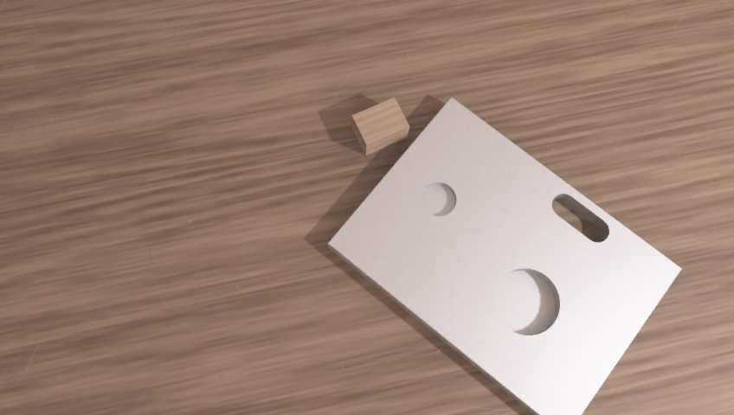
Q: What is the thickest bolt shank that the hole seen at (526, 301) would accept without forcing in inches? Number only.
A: 1.6
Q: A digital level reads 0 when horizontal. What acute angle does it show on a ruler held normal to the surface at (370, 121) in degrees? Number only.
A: 90
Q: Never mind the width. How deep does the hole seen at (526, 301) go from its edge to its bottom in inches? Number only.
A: 0.4
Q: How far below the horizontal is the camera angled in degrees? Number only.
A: 76
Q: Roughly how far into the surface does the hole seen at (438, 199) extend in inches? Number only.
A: 0.2
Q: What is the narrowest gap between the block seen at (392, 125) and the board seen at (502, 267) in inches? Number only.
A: 0.3
